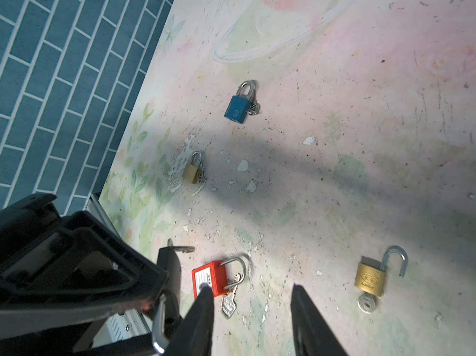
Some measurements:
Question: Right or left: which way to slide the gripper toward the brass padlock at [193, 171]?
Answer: Left

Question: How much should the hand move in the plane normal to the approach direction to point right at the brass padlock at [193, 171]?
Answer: 90 millimeters left and 73 millimeters down

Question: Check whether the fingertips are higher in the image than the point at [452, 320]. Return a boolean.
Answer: True

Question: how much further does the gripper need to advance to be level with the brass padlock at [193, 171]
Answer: Around 268 millimeters

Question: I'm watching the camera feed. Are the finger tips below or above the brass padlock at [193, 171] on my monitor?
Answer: Below

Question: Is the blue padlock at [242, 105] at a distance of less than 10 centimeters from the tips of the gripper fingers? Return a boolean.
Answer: False

